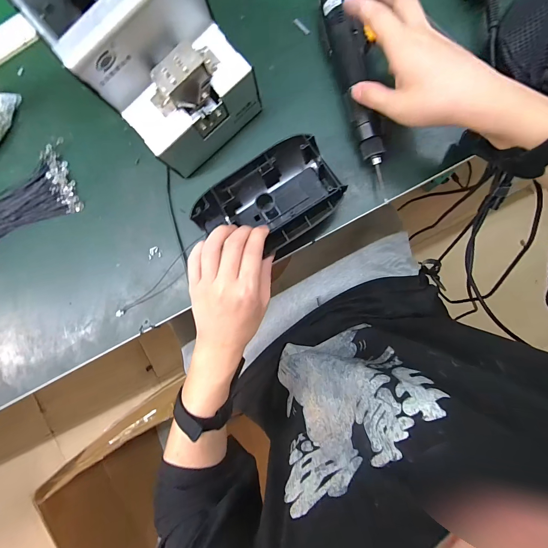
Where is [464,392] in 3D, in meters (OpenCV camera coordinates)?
(0.154, 0.096, 0.241)

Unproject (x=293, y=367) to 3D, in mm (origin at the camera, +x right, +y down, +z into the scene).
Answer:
(30, 144, 459)

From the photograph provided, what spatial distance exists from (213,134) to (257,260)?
152mm

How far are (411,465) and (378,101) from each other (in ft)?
1.012

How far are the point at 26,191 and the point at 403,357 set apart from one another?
0.508 m

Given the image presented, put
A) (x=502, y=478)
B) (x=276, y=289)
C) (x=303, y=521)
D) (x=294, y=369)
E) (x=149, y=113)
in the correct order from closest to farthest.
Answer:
1. (x=502, y=478)
2. (x=303, y=521)
3. (x=149, y=113)
4. (x=294, y=369)
5. (x=276, y=289)

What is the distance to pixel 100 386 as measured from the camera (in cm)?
114.8

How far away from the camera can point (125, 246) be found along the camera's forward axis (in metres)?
0.377

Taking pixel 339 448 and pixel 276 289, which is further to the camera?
pixel 276 289

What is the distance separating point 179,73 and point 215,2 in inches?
6.90

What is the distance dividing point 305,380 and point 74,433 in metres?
1.184

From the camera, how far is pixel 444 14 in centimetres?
33.6

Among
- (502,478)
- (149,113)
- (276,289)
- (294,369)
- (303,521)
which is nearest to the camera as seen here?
(502,478)

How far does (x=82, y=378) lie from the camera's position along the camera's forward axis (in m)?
1.141

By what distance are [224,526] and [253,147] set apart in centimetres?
41.7

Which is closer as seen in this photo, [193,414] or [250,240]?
[250,240]

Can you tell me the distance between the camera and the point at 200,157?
1.125ft

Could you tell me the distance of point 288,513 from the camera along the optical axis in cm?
27.4

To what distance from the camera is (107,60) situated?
240 mm

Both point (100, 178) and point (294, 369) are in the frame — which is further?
point (294, 369)

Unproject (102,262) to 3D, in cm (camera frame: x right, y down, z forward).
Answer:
(-21.8, -1.5, 38.0)

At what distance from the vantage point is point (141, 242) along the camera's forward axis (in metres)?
0.374

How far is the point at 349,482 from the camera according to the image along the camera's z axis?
0.848 ft
